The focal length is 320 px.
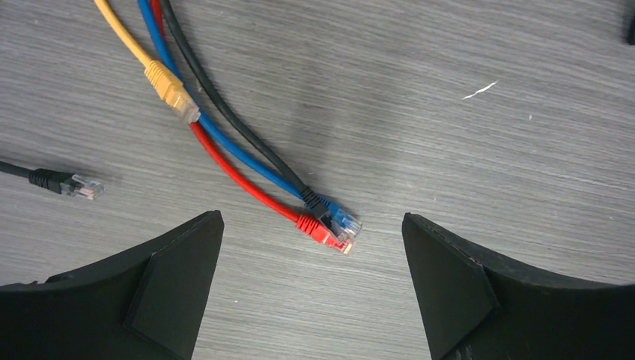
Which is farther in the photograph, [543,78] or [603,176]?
[603,176]

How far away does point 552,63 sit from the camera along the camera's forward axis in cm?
21.4

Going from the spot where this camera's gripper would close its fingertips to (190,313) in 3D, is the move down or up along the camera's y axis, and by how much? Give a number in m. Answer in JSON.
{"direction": "down", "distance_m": 0.029}

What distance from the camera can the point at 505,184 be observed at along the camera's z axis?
9.27 inches

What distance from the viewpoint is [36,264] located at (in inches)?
9.27

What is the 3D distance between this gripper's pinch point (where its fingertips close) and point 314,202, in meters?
0.061

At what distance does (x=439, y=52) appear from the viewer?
21.0 centimetres

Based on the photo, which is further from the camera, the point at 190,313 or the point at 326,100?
the point at 326,100

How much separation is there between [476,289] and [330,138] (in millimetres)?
154

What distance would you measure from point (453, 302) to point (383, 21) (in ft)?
0.570

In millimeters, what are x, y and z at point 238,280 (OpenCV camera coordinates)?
(-60, 76, 246)

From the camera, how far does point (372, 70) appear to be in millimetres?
211

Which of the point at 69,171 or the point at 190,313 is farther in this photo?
the point at 69,171

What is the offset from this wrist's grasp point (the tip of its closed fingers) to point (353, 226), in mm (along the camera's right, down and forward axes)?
(28, 14, 76)

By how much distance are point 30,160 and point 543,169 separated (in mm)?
359

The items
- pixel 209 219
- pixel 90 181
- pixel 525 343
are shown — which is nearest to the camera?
pixel 525 343

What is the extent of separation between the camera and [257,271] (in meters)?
0.245

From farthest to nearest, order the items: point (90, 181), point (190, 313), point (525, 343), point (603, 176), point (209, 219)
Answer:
1. point (603, 176)
2. point (90, 181)
3. point (209, 219)
4. point (190, 313)
5. point (525, 343)

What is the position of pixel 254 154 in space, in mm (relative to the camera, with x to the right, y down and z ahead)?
(-43, -18, 222)

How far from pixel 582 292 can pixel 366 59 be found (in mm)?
186

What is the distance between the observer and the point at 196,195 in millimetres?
227

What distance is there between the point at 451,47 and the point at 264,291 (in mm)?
218

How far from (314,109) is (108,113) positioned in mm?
135

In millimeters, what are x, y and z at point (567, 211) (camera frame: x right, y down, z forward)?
(191, 23, 243)

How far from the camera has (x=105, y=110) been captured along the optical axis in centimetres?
21.0

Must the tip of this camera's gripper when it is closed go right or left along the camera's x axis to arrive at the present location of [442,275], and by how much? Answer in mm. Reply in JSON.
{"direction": "right", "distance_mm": 44}

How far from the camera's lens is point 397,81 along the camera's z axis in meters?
0.213
